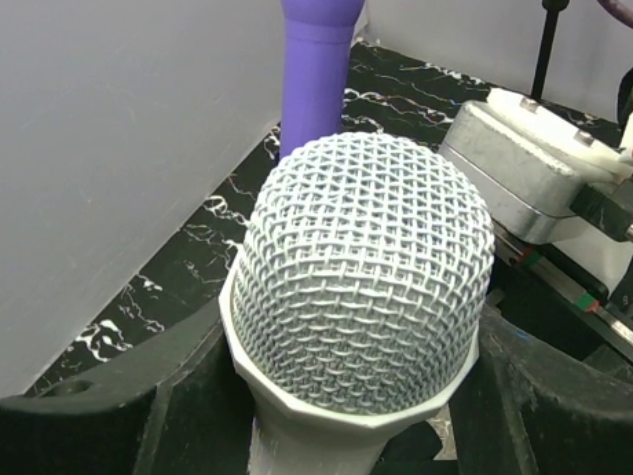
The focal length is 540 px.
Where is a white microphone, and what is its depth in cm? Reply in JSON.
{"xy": [352, 292], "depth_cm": 8.4}
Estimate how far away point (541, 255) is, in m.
0.194
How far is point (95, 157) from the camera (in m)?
0.558
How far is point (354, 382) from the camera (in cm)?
8.8
